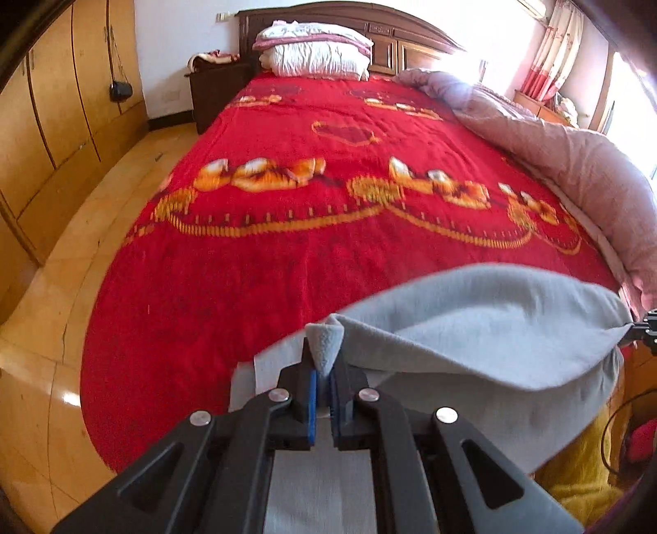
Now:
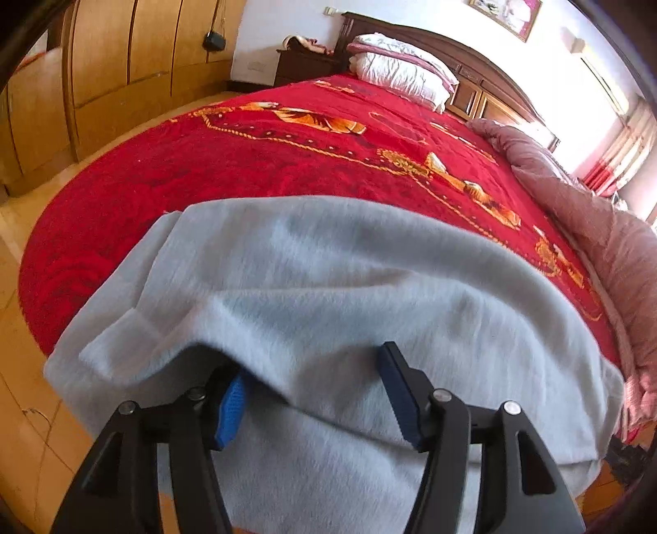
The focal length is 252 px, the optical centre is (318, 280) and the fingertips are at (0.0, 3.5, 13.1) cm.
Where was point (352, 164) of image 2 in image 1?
[339, 229]
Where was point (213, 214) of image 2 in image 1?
[281, 353]
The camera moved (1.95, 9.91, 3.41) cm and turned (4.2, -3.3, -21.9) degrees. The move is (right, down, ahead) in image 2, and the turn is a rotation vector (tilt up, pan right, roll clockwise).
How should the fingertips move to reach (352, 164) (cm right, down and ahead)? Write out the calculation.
Same point in image 1: (339, 229)
Lens distortion: too large to triangulate
Estimated depth ≈ 24.4 cm
Right of the camera ≈ 3.6 cm
Down from the camera ≈ -12.1 cm
Offset = (right, down, depth) − fingertips = (3.6, -12.1, 24.4) − (0.0, 3.5, 13.1) = (3.6, -15.6, 11.3) cm
Would closing now pinch that exact spot? no
